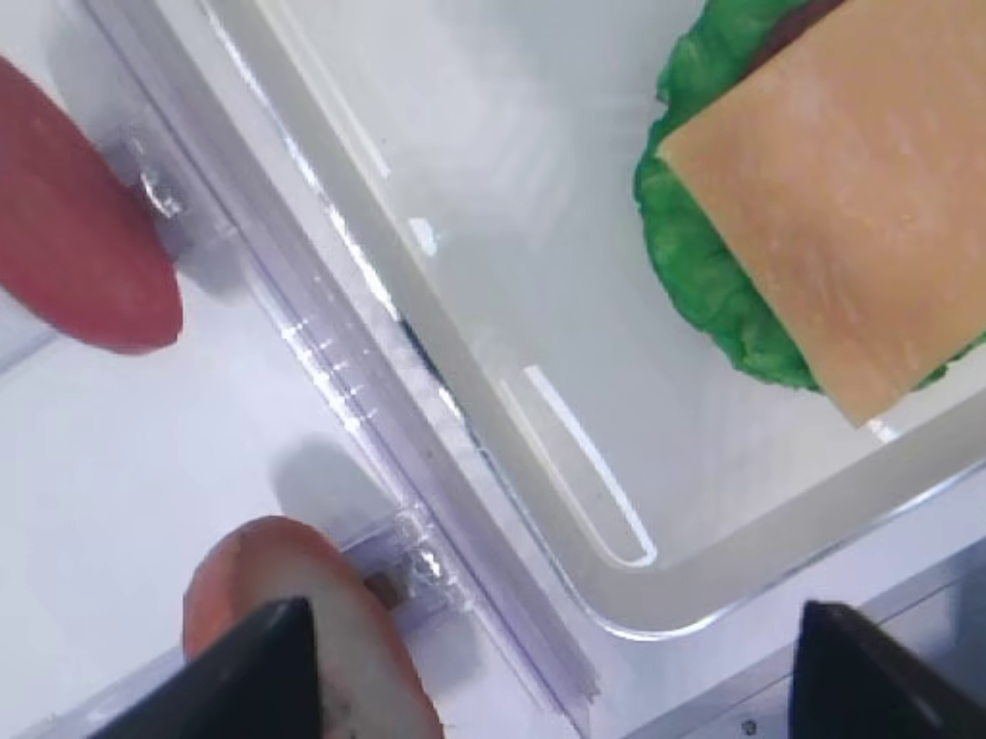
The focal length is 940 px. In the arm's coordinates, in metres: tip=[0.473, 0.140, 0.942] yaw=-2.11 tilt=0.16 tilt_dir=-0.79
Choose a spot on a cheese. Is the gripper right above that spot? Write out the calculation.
Cheese: pixel (923, 162)
Where the gripper would land: (527, 394)
Offset right in the picture ≈ 0.091 m
Offset up in the picture ≈ 0.062 m
Picture right, in the arm's axes = (cos(yaw), sin(yaw)) = (cos(-2.11), sin(-2.11)) = (-0.513, -0.858)
Picture up, in the arm's axes = (-sin(yaw), cos(yaw)) = (0.858, -0.513)
Move = offset right * picture right + offset up * picture up = 0.091 * (-0.513, -0.858) + 0.062 * (0.858, -0.513) = (0.007, -0.110) m
New position = tip + move = (0.473, 0.140) + (0.007, -0.110) = (0.480, 0.030) m
Distance to move = sqrt(0.007^2 + (-0.110)^2) = 0.110 m
Lined up (within 0.02 m)? 0.110 >= 0.02, so no
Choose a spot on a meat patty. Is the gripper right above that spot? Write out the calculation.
Meat patty: pixel (777, 37)
Where the gripper would land: (527, 394)
Offset right in the picture ≈ 0.059 m
Offset up in the picture ≈ 0.092 m
Picture right, in the arm's axes = (cos(yaw), sin(yaw)) = (cos(-2.11), sin(-2.11)) = (-0.513, -0.858)
Picture up, in the arm's axes = (-sin(yaw), cos(yaw)) = (0.858, -0.513)
Move = offset right * picture right + offset up * picture up = 0.059 * (-0.513, -0.858) + 0.092 * (0.858, -0.513) = (0.049, -0.098) m
New position = tip + move = (0.473, 0.140) + (0.049, -0.098) = (0.522, 0.042) m
Distance to move = sqrt(0.049^2 + (-0.098)^2) = 0.110 m
Lined up (within 0.02 m)? 0.110 >= 0.02, so no
